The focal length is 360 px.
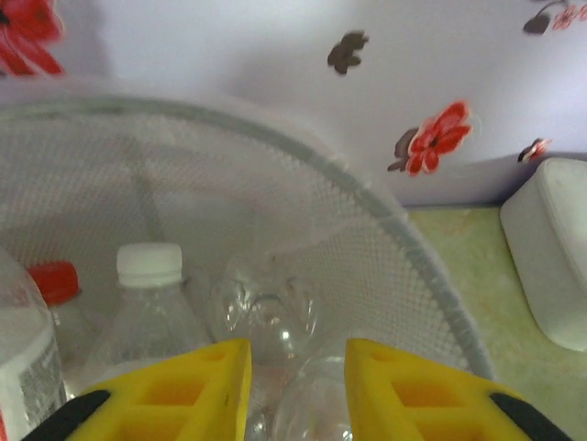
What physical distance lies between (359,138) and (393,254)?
0.289 m

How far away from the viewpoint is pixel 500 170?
50.1 cm

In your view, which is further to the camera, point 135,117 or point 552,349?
point 552,349

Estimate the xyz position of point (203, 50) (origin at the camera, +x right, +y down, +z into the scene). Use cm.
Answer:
(-7.5, -14.1, 29.8)

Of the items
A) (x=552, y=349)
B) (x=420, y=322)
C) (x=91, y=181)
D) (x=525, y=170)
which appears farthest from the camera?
(x=525, y=170)

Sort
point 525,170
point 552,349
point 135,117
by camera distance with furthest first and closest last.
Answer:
1. point 525,170
2. point 552,349
3. point 135,117

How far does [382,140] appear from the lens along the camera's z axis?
1.372 ft

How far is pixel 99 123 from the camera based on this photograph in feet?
0.522

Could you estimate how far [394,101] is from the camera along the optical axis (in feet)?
1.226

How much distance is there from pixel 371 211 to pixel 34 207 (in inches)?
6.47

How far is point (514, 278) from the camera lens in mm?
475

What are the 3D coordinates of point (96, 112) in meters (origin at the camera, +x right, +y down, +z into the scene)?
(-0.086, -0.047, 0.156)

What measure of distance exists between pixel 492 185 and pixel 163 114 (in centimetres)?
50.9

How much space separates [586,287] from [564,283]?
2.5cm

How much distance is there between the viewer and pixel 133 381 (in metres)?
0.073

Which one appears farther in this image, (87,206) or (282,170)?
(87,206)

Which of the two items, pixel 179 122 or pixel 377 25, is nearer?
pixel 179 122

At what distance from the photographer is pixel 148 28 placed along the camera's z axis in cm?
27.6

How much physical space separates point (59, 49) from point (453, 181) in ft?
1.558

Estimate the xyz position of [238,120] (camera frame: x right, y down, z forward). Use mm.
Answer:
(-24, -44, 161)

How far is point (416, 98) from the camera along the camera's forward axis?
375 mm

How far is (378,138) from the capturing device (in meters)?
0.414

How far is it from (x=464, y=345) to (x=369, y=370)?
65 mm
